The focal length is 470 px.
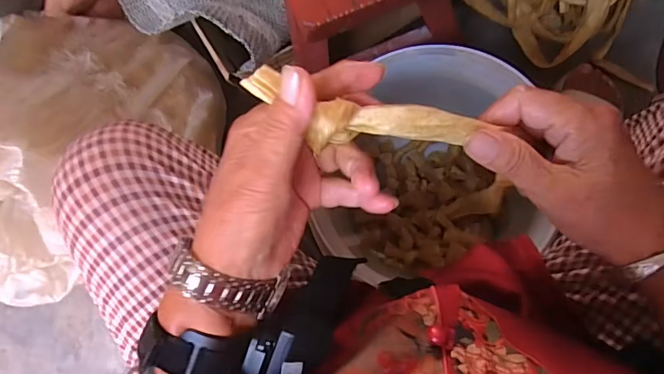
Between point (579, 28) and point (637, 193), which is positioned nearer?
point (637, 193)

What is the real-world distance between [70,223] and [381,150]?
0.462m

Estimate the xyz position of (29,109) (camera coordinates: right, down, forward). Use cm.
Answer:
(-30.1, -7.7, 46.6)

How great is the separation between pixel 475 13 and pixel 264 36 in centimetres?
36.6

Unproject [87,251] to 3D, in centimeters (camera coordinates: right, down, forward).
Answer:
(-17.7, 4.7, 33.9)

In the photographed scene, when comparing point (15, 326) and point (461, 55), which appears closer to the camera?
point (461, 55)

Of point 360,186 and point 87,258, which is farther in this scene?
point 87,258

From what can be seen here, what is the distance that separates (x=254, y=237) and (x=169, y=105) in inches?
15.65

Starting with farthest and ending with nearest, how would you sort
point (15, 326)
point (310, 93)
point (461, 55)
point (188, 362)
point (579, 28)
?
1. point (15, 326)
2. point (579, 28)
3. point (461, 55)
4. point (188, 362)
5. point (310, 93)

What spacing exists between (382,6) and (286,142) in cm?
16.3

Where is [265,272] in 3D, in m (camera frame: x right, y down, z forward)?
(-0.037, 0.048, 0.260)

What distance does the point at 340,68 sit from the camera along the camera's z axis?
9.94 inches

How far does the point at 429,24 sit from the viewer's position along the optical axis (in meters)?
0.507

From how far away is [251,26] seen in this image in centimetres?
46.2

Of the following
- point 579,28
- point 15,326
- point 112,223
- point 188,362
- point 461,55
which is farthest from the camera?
point 15,326

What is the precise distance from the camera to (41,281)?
552 millimetres

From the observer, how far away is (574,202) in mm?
241

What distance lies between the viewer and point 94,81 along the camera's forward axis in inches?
20.76

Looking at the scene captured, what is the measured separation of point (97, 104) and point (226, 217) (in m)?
0.380

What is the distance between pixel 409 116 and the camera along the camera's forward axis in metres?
0.254

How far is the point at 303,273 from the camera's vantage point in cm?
39.2

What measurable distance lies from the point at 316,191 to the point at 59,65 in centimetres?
40.1

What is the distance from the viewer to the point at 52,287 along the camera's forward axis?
0.541 meters
